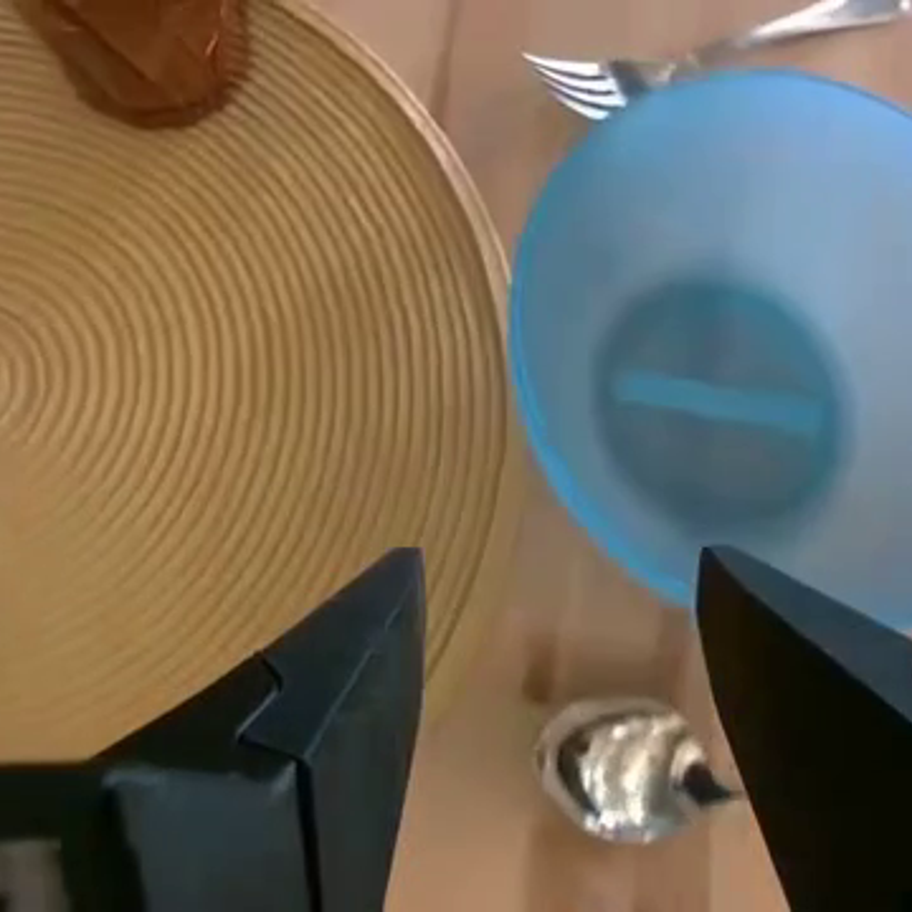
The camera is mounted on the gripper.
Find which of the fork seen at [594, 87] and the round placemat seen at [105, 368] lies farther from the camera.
fork
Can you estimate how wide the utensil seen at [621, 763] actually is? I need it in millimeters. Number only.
45
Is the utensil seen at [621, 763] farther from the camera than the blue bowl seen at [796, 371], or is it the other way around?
blue bowl
